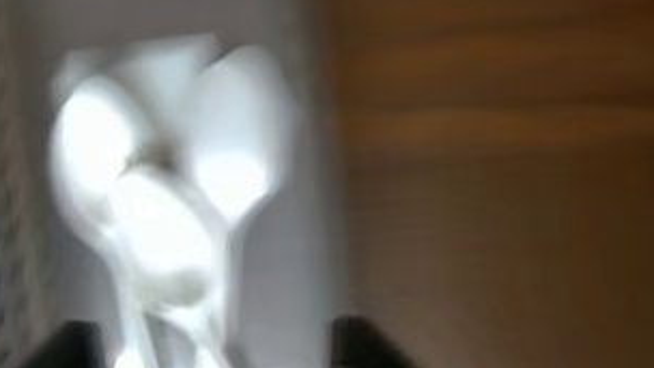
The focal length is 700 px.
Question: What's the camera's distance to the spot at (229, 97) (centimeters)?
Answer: About 27.6 cm from the camera.

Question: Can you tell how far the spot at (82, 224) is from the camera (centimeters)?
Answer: Roughly 28.1 cm.

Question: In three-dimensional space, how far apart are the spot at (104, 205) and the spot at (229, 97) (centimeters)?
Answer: Roughly 6.8 cm.

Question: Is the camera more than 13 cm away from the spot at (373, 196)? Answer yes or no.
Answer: yes

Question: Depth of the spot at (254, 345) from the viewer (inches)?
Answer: About 11.5 in from the camera.

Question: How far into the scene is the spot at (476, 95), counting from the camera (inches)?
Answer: It's 11.0 in away.

